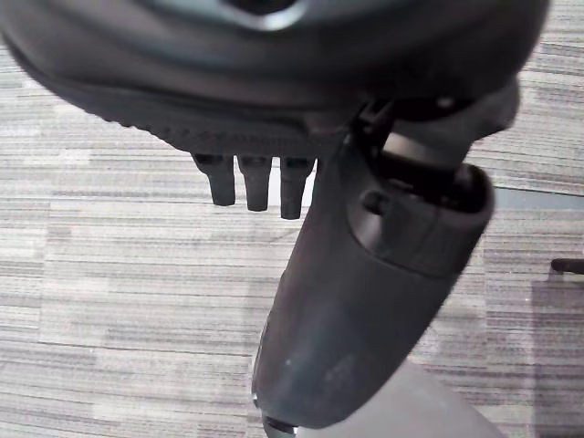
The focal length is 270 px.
Estimate the distance from the camera to the spot at (14, 360). I need it in m.
0.619 m.
Estimate the distance from the camera to the spot at (329, 399). I need it in m.
0.081 m.
Estimate the distance from the camera to the spot at (521, 411). I need it in m.
0.566 m.
